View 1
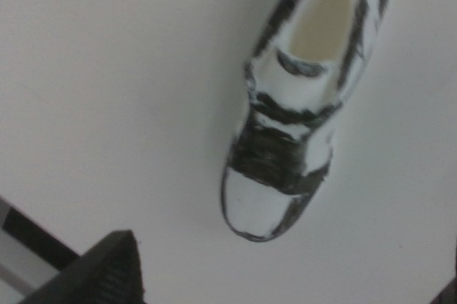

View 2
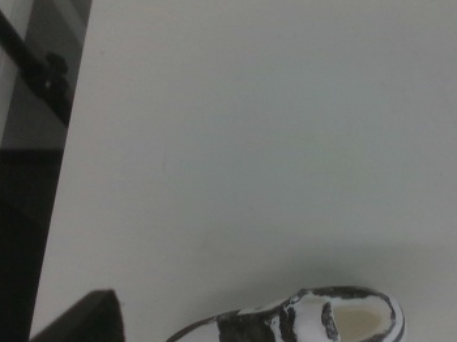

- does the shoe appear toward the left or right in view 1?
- Right.
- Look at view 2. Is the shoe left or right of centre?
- Right.
